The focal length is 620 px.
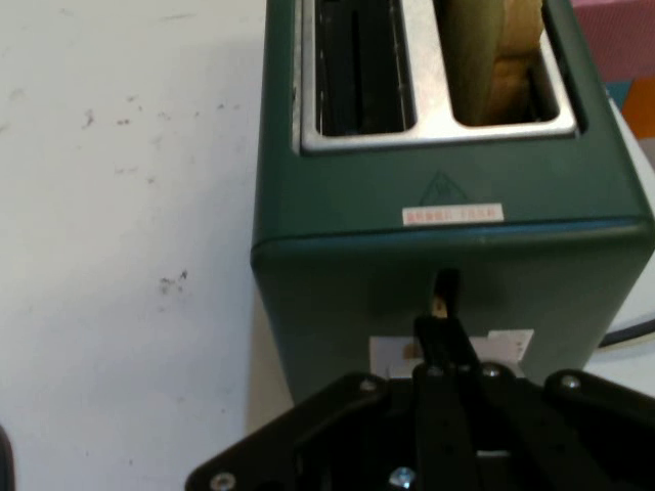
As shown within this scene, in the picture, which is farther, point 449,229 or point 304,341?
point 304,341

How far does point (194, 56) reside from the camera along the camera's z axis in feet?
1.687

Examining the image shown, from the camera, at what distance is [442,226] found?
0.193 meters

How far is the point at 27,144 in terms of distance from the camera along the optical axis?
0.473 metres

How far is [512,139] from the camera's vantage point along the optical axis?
0.686ft

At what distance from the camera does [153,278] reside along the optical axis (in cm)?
39.5

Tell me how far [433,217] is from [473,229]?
1.3cm

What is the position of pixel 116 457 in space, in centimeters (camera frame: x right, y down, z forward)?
(-11.3, 11.4, 33.3)

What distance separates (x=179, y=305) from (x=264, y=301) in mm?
181

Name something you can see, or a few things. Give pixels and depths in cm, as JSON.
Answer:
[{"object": "bread", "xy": [503, 62], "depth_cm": 23.1}, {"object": "pale lever", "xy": [440, 306], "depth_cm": 21.4}]

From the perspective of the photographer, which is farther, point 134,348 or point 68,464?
point 134,348

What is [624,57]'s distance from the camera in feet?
3.183

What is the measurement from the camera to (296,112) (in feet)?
0.738

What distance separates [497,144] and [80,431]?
272mm

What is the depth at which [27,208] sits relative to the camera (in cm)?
43.8

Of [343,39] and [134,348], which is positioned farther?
[134,348]

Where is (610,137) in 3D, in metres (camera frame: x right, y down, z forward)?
(0.094, -0.036, 0.208)

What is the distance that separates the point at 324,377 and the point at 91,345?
0.178 metres
